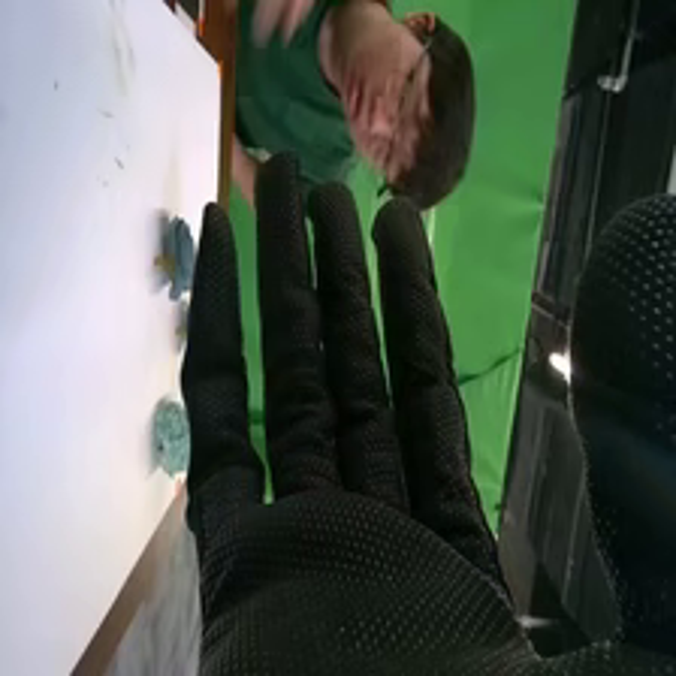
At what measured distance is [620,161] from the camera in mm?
2065

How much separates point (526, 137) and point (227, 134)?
1.285 metres

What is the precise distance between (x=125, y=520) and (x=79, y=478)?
0.068 m

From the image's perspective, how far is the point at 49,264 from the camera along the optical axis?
0.201 m

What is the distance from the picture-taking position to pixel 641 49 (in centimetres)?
195.8

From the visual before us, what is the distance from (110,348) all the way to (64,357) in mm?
44

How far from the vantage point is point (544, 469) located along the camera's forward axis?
201.6 cm

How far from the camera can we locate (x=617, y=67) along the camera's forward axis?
2.010 m

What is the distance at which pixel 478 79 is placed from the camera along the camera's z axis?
132.2 centimetres

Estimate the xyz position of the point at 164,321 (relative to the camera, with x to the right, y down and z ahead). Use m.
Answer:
(-0.177, -0.008, 0.340)

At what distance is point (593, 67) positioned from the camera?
2186 mm

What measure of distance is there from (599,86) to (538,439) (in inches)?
49.51

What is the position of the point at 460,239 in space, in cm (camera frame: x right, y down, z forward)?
(48.5, -22.0, 138.9)

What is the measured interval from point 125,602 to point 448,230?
51.38 inches

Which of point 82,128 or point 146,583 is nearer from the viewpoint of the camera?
point 82,128

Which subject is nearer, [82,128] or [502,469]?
[82,128]

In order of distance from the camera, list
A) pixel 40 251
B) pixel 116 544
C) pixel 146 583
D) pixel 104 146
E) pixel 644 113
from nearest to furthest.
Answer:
pixel 40 251 → pixel 104 146 → pixel 116 544 → pixel 146 583 → pixel 644 113

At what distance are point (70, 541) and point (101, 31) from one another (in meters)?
0.198

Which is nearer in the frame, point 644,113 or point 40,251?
point 40,251

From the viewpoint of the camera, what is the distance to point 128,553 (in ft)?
1.014

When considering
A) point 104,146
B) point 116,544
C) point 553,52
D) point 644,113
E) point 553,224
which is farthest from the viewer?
point 553,224

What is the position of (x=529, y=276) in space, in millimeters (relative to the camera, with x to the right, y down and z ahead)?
(769, -137, 1385)

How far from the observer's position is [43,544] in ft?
0.701
